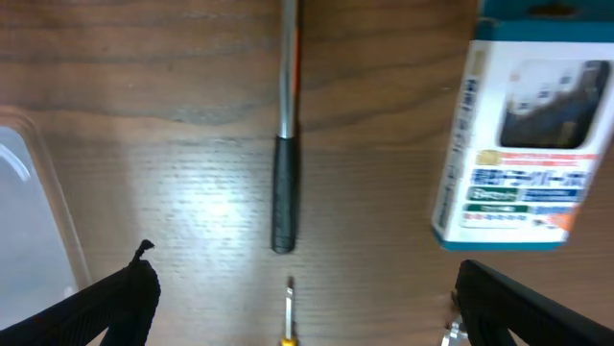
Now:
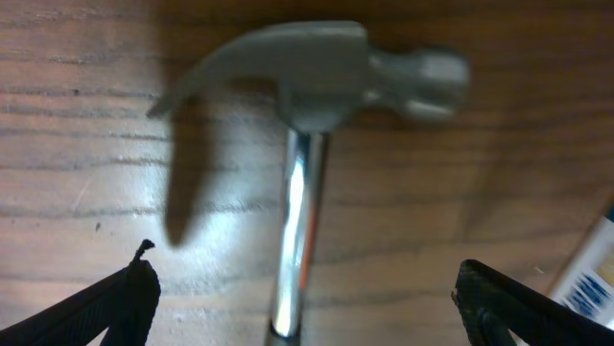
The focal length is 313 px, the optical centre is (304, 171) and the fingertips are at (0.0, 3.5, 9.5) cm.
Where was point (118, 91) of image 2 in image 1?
out of view
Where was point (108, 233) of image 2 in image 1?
[178, 73]
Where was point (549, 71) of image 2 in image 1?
out of view
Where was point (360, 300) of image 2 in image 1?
[334, 120]
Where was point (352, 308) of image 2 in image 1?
[330, 130]
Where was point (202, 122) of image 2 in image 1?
out of view
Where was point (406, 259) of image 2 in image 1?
[357, 84]
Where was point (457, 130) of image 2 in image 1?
out of view
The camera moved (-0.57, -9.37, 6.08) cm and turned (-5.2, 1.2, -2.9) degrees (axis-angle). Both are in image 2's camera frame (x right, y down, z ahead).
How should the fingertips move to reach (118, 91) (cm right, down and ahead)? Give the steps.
Same point in image 1: out of view, so can't triangulate
Depth by eye: about 8.0 cm
Right of the camera = (x - centre x) * depth / focal length = (118 - 304) * 8.0 / 313 = -4.8 cm
Down from the camera = (y - centre y) * depth / focal length = (91 - 171) * 8.0 / 313 = -2.0 cm
From the fingertips = (right, down, depth) - fingertips = (-4.8, -2.0, 8.0) - (0.0, 3.5, 9.5) = (-4.8, -5.5, -1.5) cm
Would the fingertips close on that exact spot? no
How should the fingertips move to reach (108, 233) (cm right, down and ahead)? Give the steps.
Same point in image 1: (178, 73)
Lens distortion: small
Corrected for the turn = (178, 73) rotated by (5.2, -1.2, 2.9) degrees = (172, 33)
Parallax in y = 33 - 233 = -200 px
Pixels from centre = 33 - 171 = -138 px
Depth = (focal length * move down - pixels from centre * move ahead) / parallax = (313 * (-9.37) - (-138) * 6.08) / (-200) = (-2932.81 - (-839.04)) / (-200) = -2093.77 / (-200) = 10.5 cm
Right of the camera = (x - centre x) * depth / focal length = (108 - 304) * 10.5 / 313 = -6.6 cm
Down from the camera = (y - centre y) * depth / focal length = (233 - 171) * 10.5 / 313 = 2.1 cm
From the fingertips = (right, down, depth) - fingertips = (-6.6, 2.1, 10.5) - (0.0, 3.5, 9.5) = (-6.6, -1.4, 1.0) cm
Would the fingertips close on that exact spot? no
